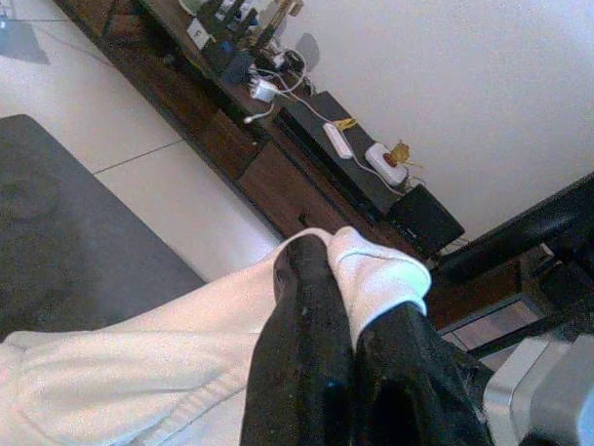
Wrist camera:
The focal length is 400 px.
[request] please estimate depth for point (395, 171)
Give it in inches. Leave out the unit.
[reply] 44.8
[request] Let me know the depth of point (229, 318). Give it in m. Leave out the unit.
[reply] 0.112
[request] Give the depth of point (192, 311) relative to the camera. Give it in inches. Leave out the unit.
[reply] 4.6
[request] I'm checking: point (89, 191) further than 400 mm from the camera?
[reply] Yep
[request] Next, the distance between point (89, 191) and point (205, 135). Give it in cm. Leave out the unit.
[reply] 55.4
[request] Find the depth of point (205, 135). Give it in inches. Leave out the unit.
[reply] 43.9
